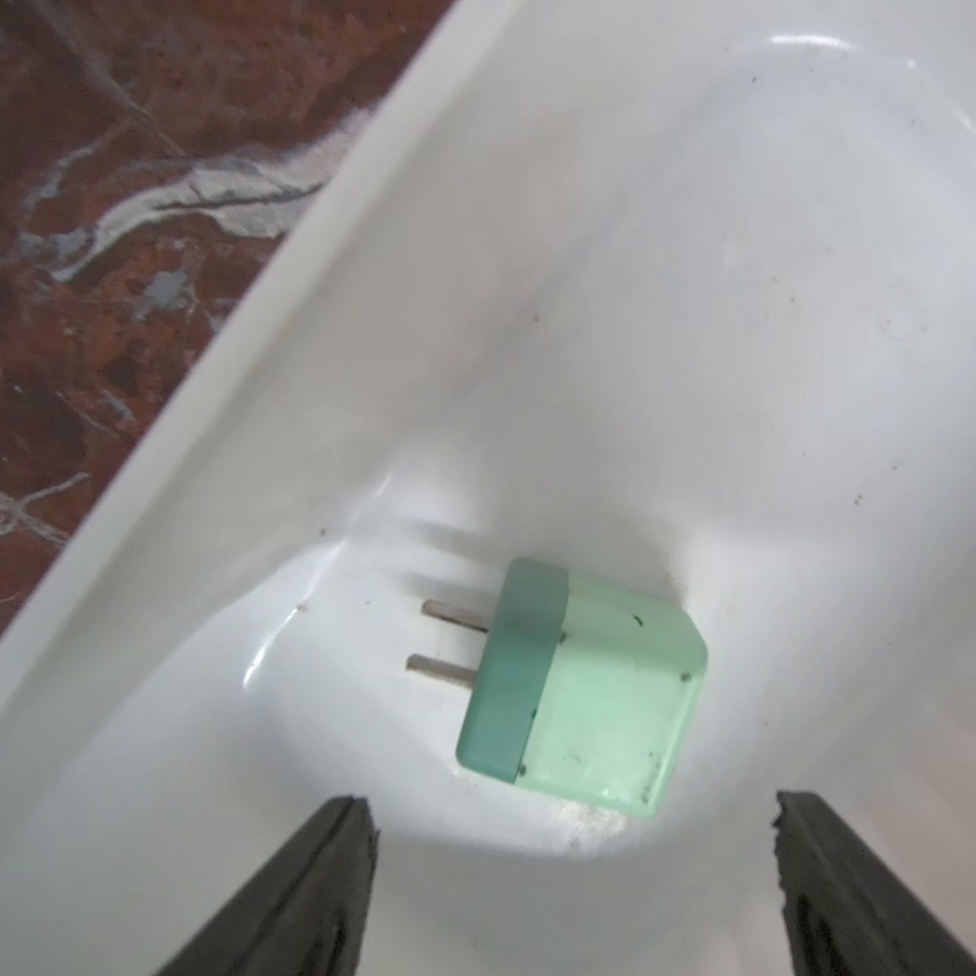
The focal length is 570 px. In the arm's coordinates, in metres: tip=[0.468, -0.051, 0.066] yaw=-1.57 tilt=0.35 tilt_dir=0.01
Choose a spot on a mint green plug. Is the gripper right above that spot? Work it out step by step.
Mint green plug: pixel (588, 684)
Going straight down, the gripper lands at: (572, 750)
Error right in the picture ~ 0.003 m
Error up in the picture ~ 0.013 m
Picture right, in the arm's axes = (cos(yaw), sin(yaw)) = (cos(-1.57), sin(-1.57)) = (0.001, -1.000)
Picture up, in the arm's axes = (-sin(yaw), cos(yaw)) = (1.000, 0.001)
Move = error right * picture right + error up * picture up = 0.003 * (0.001, -1.000) + 0.013 * (1.000, 0.001) = (0.013, -0.003) m
Goal = tip + move = (0.468, -0.051) + (0.013, -0.003) = (0.481, -0.054) m
Length of the move = sqrt(0.013**2 + (-0.003)**2) = 0.013 m
Lined up (within 0.02 m)? 0.013 < 0.02, so yes
